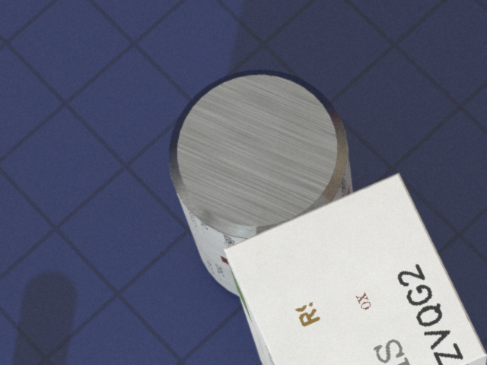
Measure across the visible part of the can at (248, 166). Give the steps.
Real size ≈ 7.8 cm
Edges: (188, 222), (325, 97)
Size in pixels = √((325 - 188)² + (222 - 97)²) = 185 px
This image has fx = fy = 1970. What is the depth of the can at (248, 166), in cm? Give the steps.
Distance = focal length × real size / size in pixels = 1970 × 7.8 / 185 = 83.1 cm
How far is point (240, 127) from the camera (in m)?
0.810
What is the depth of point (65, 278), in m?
0.911
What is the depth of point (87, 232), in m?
0.918
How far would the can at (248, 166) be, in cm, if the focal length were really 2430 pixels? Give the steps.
Distance = focal length × real size / size in pixels = 2430 × 7.8 / 185 = 102.5 cm
